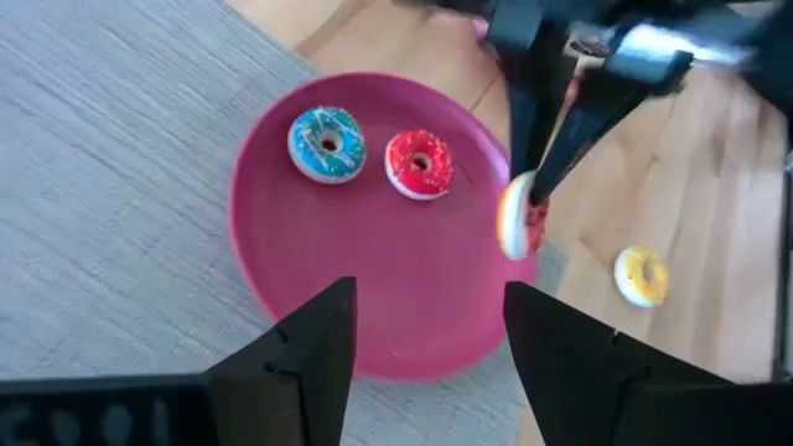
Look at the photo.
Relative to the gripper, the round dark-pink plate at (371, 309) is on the left.
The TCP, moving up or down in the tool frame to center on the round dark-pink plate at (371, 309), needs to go 7.1 cm down.
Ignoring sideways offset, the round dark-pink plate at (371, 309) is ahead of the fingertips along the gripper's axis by 11.3 cm.
